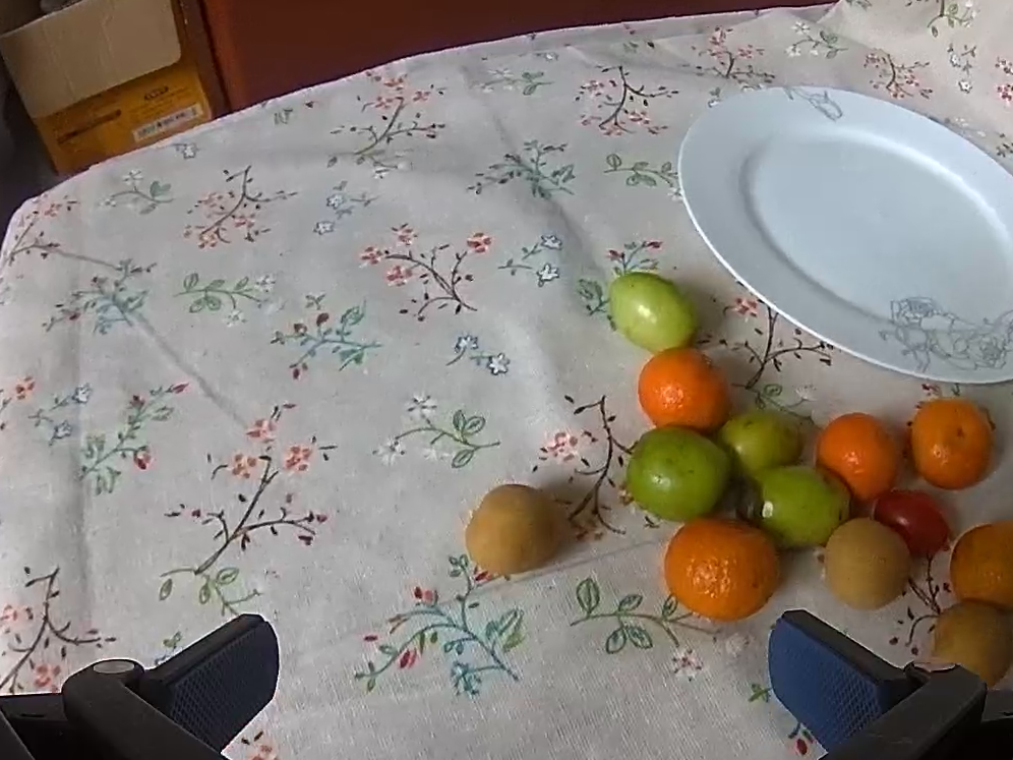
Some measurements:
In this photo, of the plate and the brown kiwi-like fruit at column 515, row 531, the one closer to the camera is the brown kiwi-like fruit.
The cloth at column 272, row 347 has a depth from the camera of 0.283 m.
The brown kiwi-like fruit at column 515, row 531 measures 0.027 m across.
